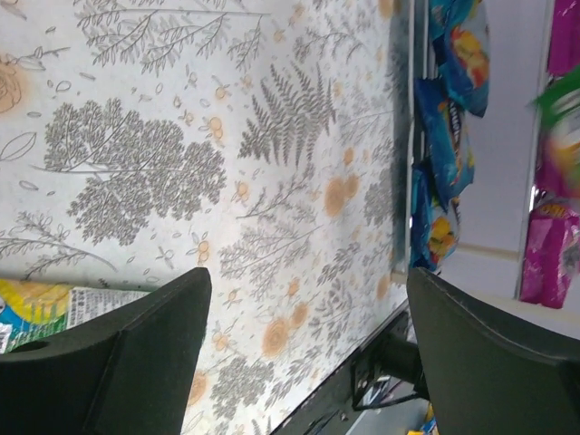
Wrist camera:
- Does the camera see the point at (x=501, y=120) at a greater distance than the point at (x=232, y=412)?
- yes
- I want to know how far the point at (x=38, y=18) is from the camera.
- about 20.7 cm
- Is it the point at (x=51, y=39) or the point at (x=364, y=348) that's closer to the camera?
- the point at (x=51, y=39)
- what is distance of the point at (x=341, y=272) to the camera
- about 49.3 cm
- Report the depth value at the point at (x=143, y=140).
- about 26.0 cm
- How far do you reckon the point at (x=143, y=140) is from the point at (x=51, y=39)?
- about 7.1 cm
